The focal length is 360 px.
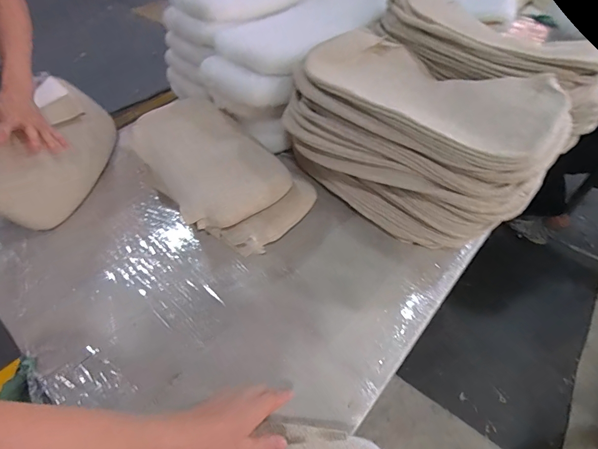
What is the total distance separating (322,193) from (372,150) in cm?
23.3

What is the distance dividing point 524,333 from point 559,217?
0.541m

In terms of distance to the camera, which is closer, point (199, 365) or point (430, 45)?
point (199, 365)

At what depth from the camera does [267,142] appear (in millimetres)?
969

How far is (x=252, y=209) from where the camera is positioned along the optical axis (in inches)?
28.75

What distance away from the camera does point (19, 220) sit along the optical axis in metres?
0.792

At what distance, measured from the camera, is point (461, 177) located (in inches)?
22.57

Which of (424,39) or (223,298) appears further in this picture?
(424,39)

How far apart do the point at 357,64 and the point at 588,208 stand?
164.1 centimetres

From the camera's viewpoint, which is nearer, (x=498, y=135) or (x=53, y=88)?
(x=498, y=135)

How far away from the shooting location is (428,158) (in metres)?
0.588

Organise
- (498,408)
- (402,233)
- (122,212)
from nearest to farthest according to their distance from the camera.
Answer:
(402,233), (122,212), (498,408)

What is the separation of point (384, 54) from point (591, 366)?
1355 millimetres

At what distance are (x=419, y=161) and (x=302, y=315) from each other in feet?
1.125

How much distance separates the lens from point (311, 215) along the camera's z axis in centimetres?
82.9

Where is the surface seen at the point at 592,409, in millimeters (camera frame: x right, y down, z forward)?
(979, 616, 1198)

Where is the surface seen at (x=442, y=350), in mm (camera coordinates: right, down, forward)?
(524, 457, 1307)

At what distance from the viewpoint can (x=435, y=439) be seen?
114.0cm

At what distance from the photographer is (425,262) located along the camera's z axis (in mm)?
738

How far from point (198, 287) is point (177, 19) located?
0.711m

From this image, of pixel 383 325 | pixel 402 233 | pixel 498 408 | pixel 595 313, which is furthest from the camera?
pixel 595 313

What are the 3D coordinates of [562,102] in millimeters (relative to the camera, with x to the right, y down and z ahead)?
(418, -193, 569)

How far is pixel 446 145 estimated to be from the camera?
551mm
